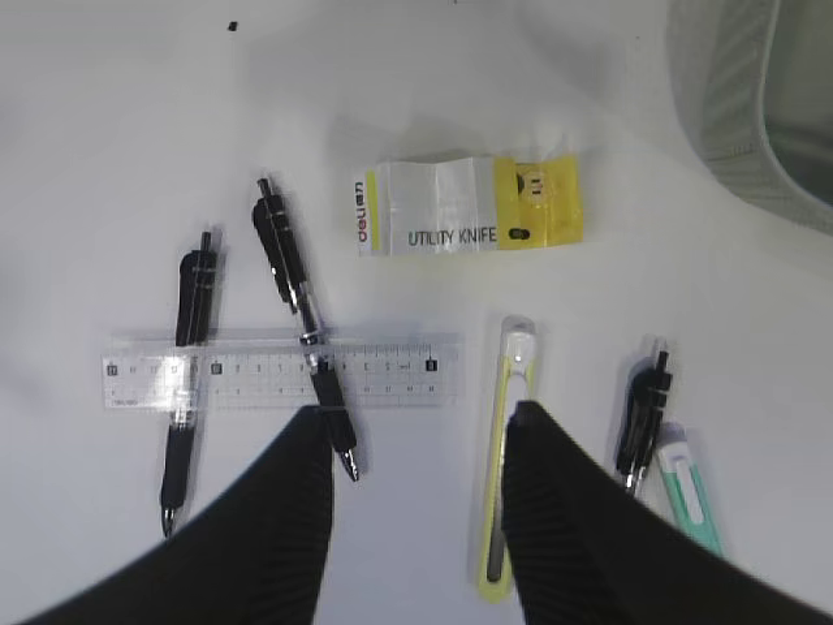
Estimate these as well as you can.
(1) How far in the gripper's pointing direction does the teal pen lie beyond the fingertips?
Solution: About 12 cm
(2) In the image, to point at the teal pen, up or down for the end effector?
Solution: Down
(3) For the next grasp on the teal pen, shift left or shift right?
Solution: Right
